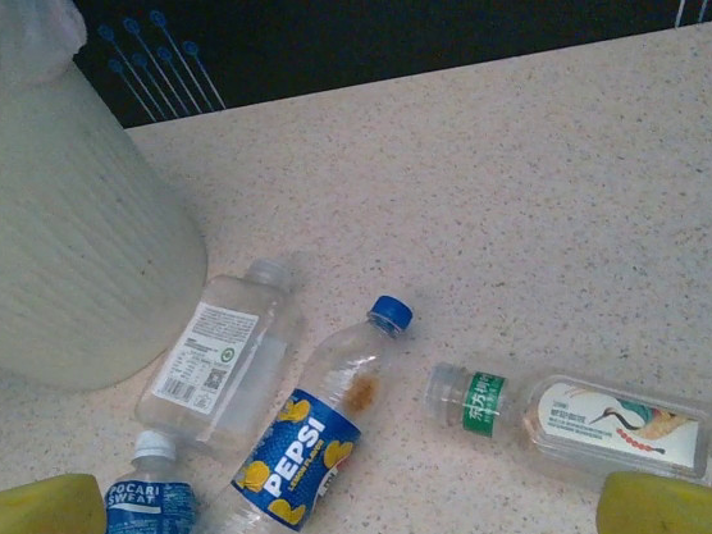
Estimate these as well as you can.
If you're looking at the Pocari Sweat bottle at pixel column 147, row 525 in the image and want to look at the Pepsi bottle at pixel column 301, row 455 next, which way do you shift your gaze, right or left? Right.
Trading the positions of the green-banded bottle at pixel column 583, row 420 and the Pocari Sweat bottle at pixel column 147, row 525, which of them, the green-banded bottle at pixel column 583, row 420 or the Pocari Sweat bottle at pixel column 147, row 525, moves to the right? The Pocari Sweat bottle.
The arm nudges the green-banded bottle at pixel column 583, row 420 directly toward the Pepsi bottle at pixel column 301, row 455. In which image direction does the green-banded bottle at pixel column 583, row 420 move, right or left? Left.
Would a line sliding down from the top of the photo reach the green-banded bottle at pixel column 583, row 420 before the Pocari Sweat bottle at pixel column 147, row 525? Yes.
